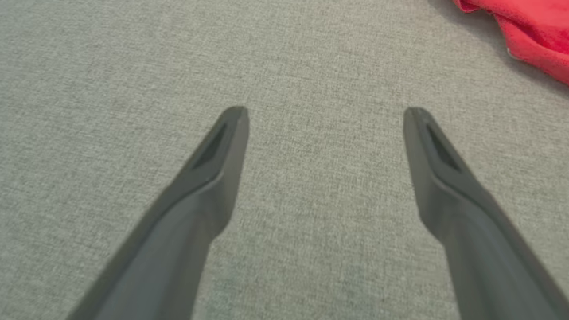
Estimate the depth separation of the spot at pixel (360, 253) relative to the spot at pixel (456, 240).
77 millimetres
